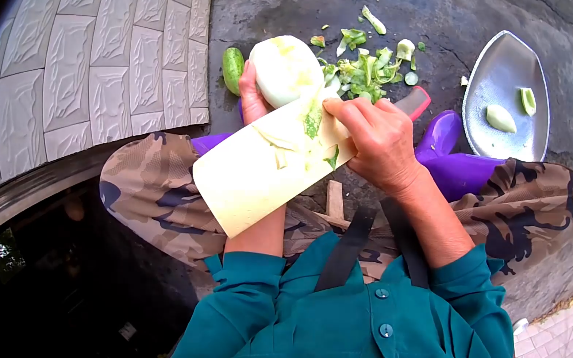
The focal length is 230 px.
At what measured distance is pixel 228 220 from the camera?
201 millimetres

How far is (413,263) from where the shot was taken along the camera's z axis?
243 millimetres

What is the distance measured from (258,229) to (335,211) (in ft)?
0.793

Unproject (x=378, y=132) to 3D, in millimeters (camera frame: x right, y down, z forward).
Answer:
(84, -44, 192)

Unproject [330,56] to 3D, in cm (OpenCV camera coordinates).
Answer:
(10.3, -30.7, 49.3)

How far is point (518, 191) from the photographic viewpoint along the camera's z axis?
0.179m

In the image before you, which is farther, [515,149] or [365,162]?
[515,149]

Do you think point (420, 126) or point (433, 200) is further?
point (420, 126)

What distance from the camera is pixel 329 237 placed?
0.288 m

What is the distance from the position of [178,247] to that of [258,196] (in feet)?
0.537

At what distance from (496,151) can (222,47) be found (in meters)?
0.834

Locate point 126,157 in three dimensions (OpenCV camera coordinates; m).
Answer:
(-0.212, -0.029, 0.240)

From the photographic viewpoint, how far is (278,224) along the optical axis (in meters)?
0.282

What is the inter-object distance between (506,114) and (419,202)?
1.541ft

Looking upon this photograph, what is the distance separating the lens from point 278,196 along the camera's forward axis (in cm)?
20.9

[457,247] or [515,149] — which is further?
[515,149]

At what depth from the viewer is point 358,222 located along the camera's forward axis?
0.996 ft

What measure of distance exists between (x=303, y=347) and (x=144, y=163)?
27.3cm

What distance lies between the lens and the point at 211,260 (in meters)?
0.285

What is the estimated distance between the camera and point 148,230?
257 millimetres

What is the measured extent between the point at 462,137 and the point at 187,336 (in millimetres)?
682
